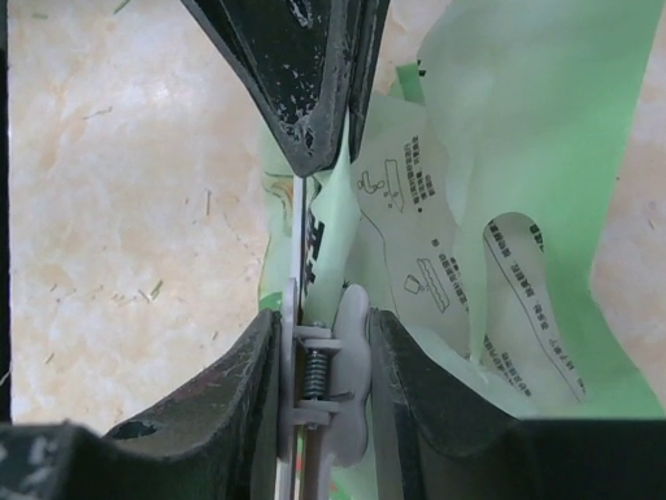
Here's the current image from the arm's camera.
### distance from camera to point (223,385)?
Approx. 3.7 inches

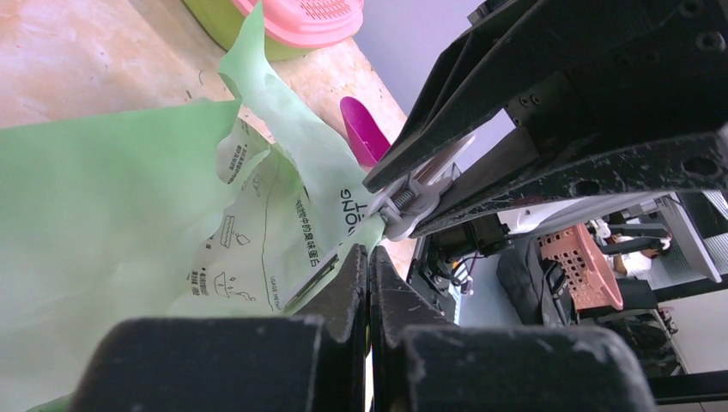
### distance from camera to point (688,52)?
Approx. 3.8 inches

